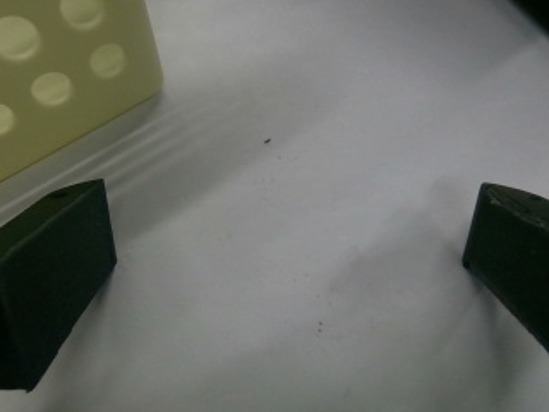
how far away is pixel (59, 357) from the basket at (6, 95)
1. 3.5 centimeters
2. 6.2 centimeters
2
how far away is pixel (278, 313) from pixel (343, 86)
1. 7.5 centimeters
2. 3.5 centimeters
1
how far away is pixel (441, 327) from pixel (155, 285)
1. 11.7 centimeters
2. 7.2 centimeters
2
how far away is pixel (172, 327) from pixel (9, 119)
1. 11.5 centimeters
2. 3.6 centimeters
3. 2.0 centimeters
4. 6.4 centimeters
4
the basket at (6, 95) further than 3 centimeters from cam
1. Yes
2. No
1
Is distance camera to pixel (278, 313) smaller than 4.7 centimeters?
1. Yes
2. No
2
